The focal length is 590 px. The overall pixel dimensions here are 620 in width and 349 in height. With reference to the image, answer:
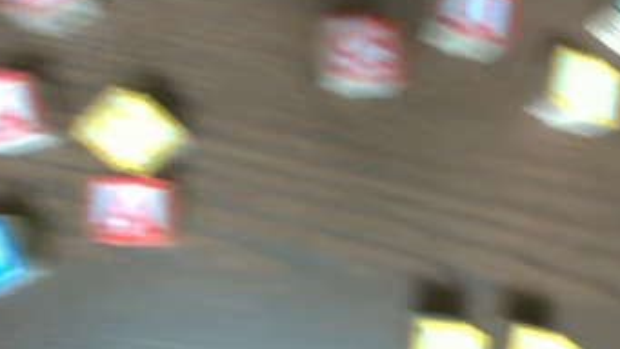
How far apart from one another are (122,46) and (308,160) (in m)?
0.112

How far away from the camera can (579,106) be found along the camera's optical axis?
29.3cm

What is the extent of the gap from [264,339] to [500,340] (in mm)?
126

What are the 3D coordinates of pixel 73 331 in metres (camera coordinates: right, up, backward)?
(-0.116, -0.078, -0.298)

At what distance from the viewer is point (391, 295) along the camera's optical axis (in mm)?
309

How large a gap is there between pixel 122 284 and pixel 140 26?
0.434 feet

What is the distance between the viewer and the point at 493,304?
31.2 cm

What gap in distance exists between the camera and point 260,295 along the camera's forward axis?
0.305 meters

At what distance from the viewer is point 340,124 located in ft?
1.034

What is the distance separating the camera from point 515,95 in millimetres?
322

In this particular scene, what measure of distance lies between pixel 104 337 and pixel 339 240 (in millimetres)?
126

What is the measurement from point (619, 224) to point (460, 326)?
118 mm

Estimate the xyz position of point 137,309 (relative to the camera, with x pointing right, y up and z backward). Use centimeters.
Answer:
(-8.6, -6.8, -30.1)

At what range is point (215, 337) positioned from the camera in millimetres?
302

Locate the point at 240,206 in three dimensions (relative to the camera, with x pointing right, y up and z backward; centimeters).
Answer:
(-3.5, -1.6, -30.8)

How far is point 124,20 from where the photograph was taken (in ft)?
1.026

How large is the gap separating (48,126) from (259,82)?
0.105m

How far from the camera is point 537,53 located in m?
0.325
